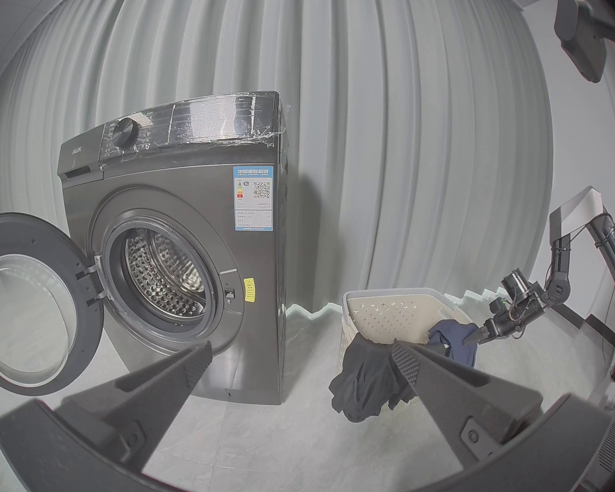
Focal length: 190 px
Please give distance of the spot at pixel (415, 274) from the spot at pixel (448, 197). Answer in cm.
about 47.7 centimetres

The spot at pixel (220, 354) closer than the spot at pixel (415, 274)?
yes

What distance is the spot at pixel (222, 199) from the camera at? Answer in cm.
about 31.0 centimetres

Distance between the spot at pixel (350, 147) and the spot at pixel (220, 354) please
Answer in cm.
about 94.7 centimetres

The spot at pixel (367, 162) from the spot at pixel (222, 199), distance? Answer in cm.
about 72.7 centimetres

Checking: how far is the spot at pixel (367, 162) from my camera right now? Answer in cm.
about 82.3 centimetres

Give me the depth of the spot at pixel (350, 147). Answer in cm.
about 84.4 centimetres

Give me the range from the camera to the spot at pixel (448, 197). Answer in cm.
about 94.3 centimetres

